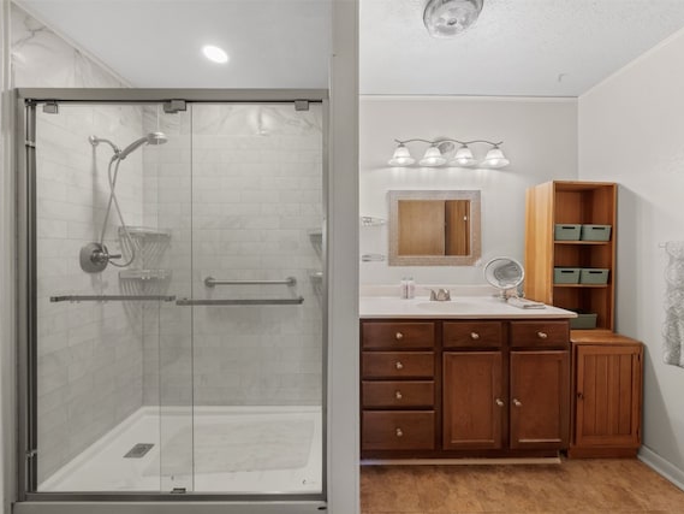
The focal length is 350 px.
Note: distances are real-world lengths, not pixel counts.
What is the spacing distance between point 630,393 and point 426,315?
4.32 feet

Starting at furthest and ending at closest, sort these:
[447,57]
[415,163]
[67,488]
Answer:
[415,163]
[447,57]
[67,488]

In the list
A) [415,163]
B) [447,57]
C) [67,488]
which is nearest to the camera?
[67,488]

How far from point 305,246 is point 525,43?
1.68m

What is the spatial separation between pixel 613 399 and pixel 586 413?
0.62ft

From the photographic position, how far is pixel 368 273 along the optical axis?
262cm

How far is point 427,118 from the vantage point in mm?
2607

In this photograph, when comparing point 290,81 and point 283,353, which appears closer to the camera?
point 283,353

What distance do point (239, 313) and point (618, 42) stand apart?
256 cm

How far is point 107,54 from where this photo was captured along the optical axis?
1.99 m

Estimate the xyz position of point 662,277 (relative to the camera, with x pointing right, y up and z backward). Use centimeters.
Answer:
(185, -12, -198)

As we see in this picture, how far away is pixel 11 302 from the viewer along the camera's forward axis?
5.28 feet

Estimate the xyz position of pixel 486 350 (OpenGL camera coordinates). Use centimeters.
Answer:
(83, -54, -201)

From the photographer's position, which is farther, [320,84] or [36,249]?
[320,84]

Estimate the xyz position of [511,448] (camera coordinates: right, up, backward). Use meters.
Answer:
(0.97, -1.09, -2.00)

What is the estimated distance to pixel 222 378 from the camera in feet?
5.86

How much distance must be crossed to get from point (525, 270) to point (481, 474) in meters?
1.40

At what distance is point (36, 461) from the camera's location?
165cm

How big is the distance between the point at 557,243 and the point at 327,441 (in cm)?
199

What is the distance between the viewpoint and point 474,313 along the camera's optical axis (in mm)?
2021

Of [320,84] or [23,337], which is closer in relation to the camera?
[23,337]

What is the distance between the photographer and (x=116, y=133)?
67.1 inches

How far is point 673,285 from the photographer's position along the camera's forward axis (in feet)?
5.81
